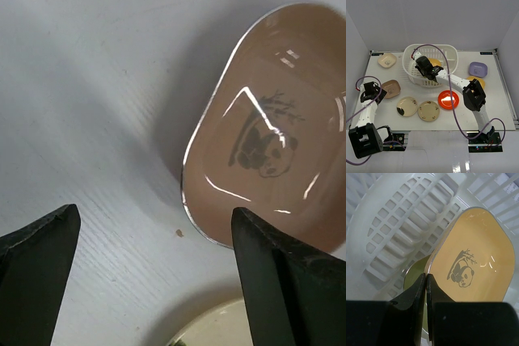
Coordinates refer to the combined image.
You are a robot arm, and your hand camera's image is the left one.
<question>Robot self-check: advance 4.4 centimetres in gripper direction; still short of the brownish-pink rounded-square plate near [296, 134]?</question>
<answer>yes</answer>
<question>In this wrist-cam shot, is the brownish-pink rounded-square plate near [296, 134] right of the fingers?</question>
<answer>yes</answer>
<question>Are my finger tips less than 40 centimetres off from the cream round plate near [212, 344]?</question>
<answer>yes</answer>
